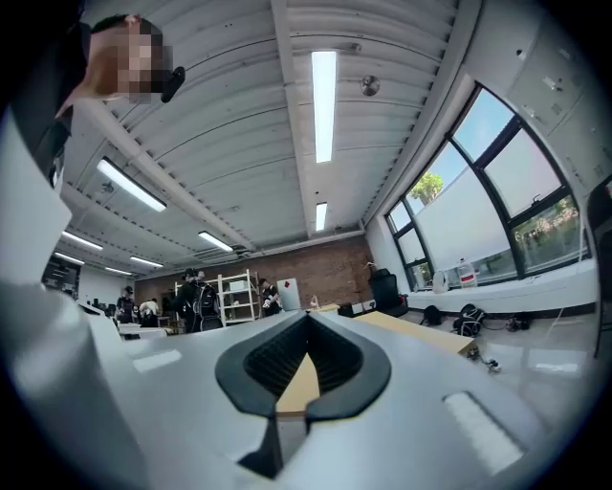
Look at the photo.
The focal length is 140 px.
Input: What distance separates the spot at (277, 189) from the camera? Answer in m. Return JSON.
Output: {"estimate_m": 2.49}
Input: i need the depth for the spot at (265, 189)
Answer in m. Return JSON.
Output: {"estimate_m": 2.39}
Input: What is the depth value of the spot at (427, 151)? Answer in m. Return JSON.
Output: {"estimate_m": 1.69}
Input: Of the spot at (397, 139) and the spot at (394, 258), which sits deeper in the scene? Return JSON.
Output: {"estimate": "spot at (394, 258)"}
